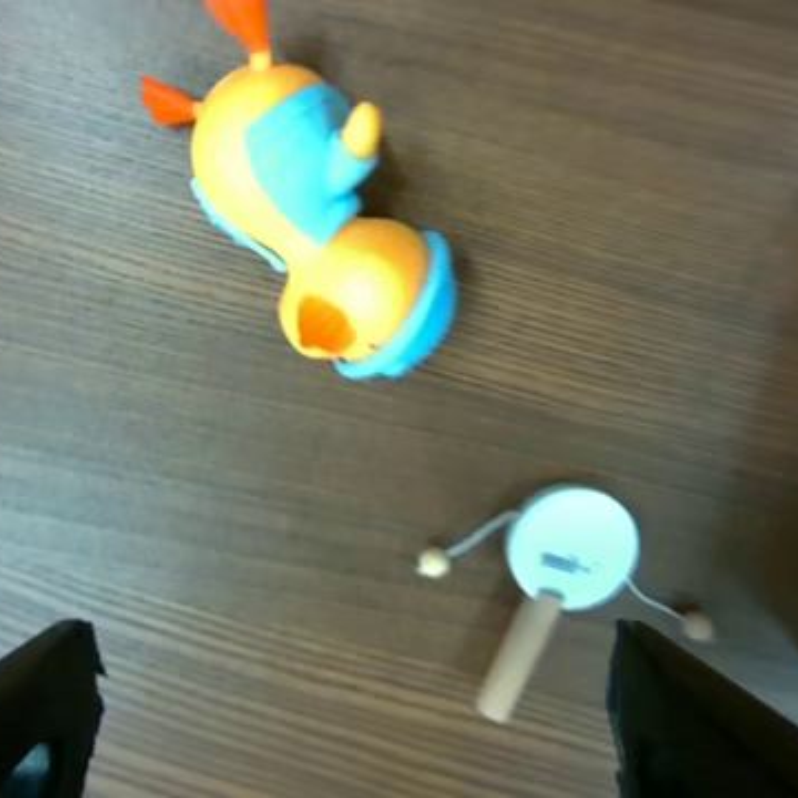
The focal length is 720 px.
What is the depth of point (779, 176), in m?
0.249
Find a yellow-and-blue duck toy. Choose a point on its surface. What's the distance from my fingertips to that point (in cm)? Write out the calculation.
Where the fingertips would meet: pixel (351, 655), depth ≈ 9.5 cm
Yellow-and-blue duck toy: pixel (284, 142), depth ≈ 20.2 cm
Forward = object depth - fingertip depth = 20.2 - 9.5 = 10.7 cm
Right of the fingertips ≈ -2.0 cm
Down from the fingertips ≈ -10.6 cm
Distance = sqrt(forward^2 + right^2 + down^2) = sqrt(10.7^2 + (-2.0)^2 + (-10.6)^2) = 15.2 cm
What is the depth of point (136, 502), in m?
0.285
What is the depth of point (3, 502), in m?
0.285
